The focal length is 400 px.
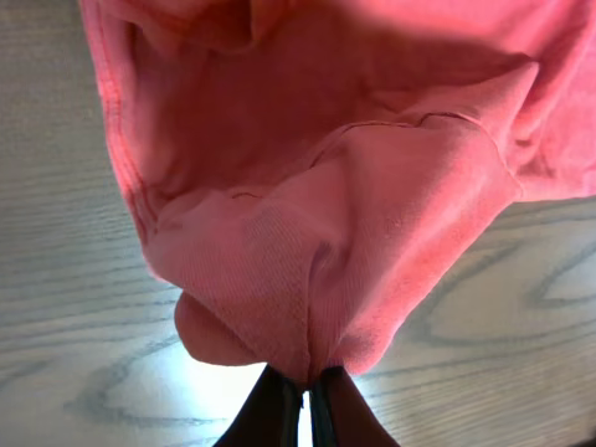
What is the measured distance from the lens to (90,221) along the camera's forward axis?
0.696 feet

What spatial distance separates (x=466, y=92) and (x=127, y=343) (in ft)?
0.800

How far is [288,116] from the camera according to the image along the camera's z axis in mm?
220

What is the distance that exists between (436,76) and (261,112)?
0.104 meters

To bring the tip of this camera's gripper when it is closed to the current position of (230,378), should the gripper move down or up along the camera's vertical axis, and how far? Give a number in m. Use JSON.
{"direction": "down", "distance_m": 0.063}

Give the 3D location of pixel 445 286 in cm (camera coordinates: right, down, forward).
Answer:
(10.0, 4.3, 27.3)

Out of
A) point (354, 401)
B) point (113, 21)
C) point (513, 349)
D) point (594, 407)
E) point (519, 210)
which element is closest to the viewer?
point (354, 401)

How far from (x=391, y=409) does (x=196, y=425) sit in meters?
0.136

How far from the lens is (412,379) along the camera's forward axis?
0.286 metres

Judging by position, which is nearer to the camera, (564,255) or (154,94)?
(154,94)

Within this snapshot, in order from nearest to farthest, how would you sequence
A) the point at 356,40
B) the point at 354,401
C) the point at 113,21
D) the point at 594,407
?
the point at 354,401
the point at 113,21
the point at 356,40
the point at 594,407

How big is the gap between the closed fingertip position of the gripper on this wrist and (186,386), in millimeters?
180

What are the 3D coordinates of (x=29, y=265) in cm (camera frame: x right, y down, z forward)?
(-14.0, 2.2, 21.0)

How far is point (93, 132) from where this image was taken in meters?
0.202

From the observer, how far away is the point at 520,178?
0.253m

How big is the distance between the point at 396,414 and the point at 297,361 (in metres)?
0.241

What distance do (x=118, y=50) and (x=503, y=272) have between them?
27.3 centimetres

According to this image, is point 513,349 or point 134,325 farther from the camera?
point 513,349

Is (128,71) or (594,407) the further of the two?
(594,407)

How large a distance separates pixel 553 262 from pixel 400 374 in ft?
0.453

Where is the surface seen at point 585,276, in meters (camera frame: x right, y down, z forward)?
(0.218, 0.040, 0.299)

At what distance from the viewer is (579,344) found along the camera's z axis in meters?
0.315

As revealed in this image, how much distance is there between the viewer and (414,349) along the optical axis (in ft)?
0.918

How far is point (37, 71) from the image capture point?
0.624ft

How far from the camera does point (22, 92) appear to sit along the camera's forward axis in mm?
191

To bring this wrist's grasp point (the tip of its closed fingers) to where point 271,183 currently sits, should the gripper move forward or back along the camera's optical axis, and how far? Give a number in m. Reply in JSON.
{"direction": "forward", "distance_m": 0.124}

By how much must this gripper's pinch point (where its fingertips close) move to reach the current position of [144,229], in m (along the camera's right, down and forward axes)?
(-0.080, -0.031, 0.115)
